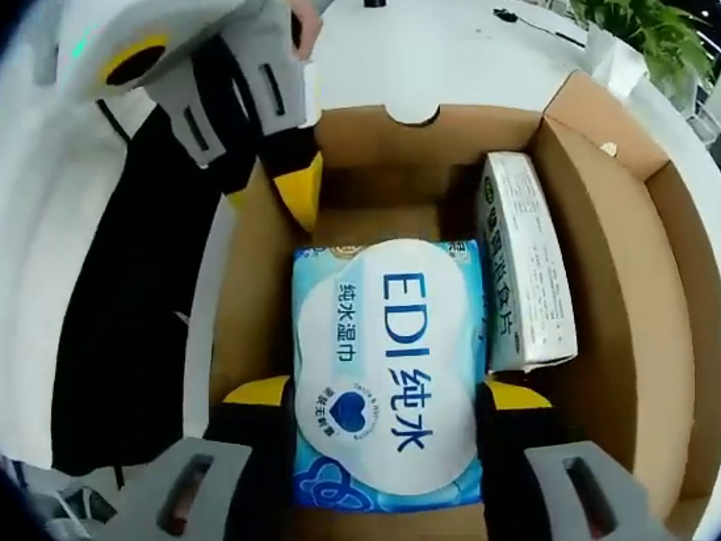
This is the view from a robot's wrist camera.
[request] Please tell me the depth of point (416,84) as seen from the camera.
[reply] about 10.1 inches
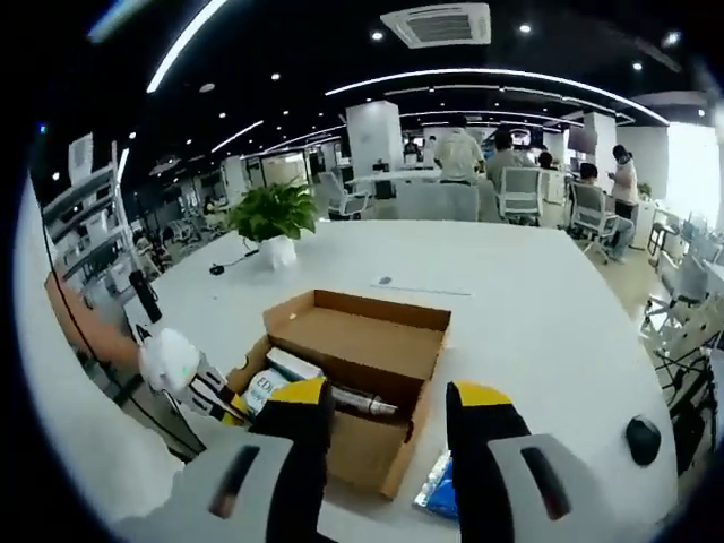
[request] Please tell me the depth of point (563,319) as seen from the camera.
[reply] about 16.5 inches
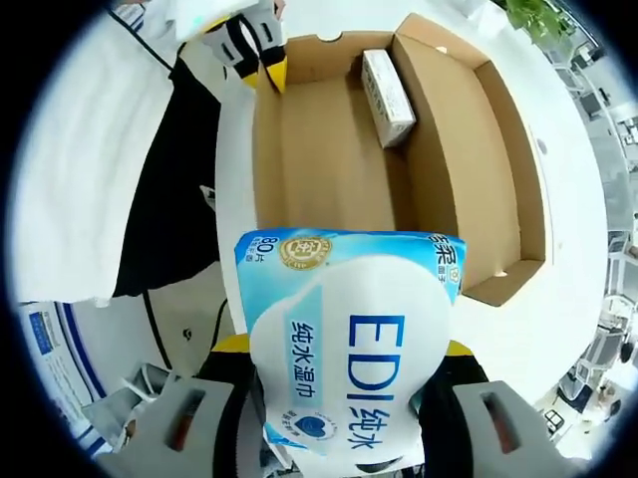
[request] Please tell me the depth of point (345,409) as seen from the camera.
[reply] about 2.4 inches
